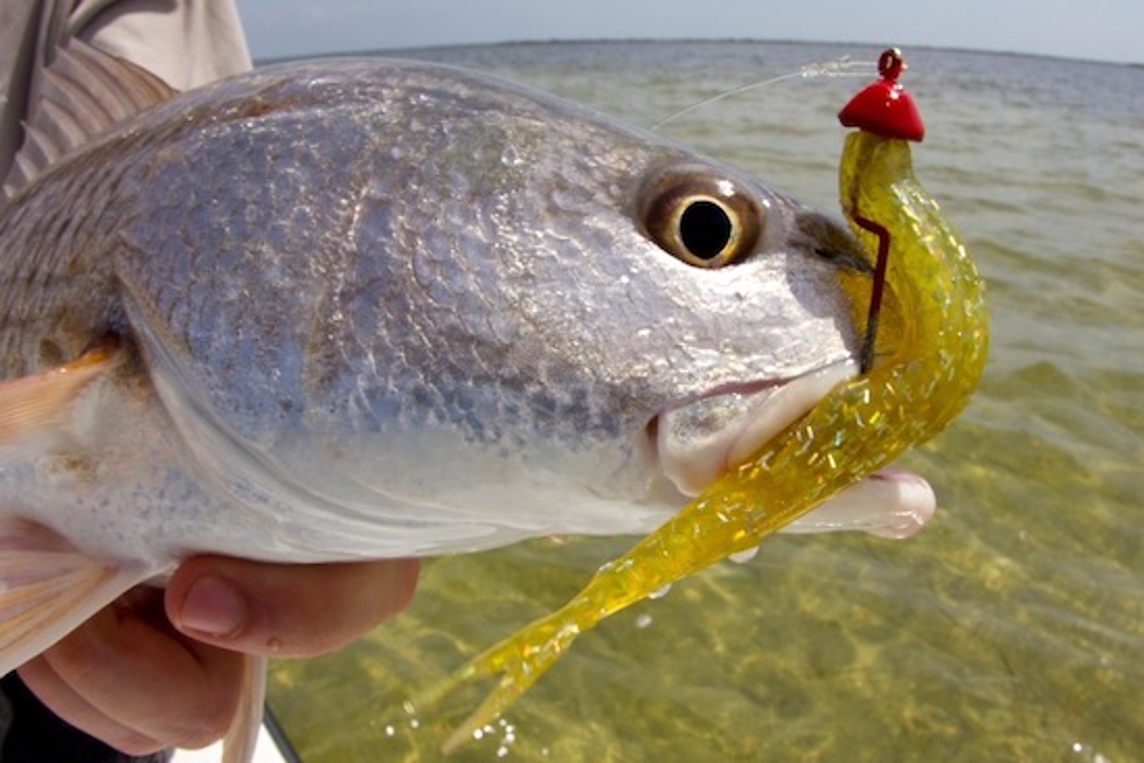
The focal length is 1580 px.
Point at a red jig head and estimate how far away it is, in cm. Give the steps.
Location: (880, 123)
Endpoints: (864, 373), (889, 48)
Size in the image = √((889 − 864)² + (373 − 48)²) = 326 px
Real size ≈ 4.5 cm
Depth = focal length × real size / size in the image = 1580 × 4.5 / 326 = 21.8 cm
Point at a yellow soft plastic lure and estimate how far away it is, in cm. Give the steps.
Location: (835, 431)
Endpoints: (448, 749), (947, 225)
Size in the image = √((947 − 448)² + (749 − 225)²) = 724 px
Real size ≈ 9.7 cm
Depth = focal length × real size / size in the image = 1580 × 9.7 / 724 = 21.2 cm
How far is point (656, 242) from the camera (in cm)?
22.3
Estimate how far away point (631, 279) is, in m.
0.219
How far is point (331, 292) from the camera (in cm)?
22.6
